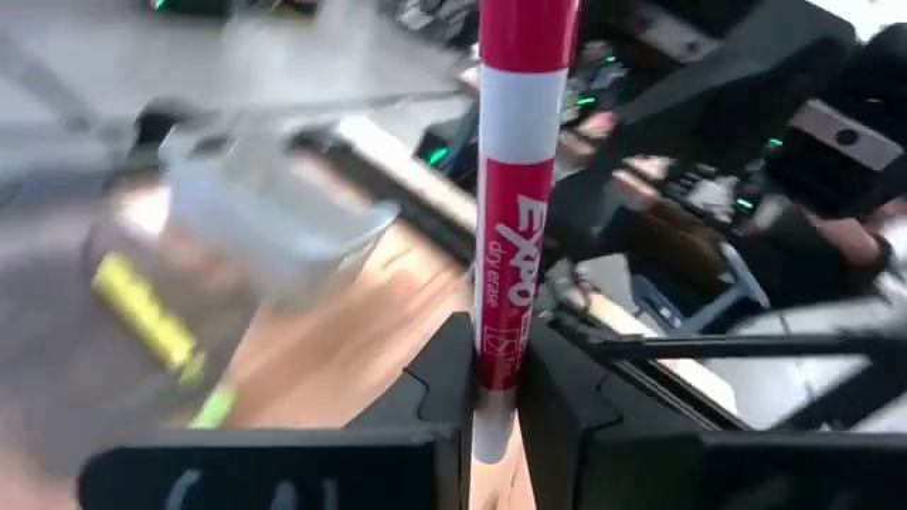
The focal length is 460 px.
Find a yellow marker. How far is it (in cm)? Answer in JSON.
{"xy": [118, 282], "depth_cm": 34.6}
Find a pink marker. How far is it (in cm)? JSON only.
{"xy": [527, 34], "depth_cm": 5.2}
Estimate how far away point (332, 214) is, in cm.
52.2
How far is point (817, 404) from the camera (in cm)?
50.5
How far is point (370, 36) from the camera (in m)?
4.377
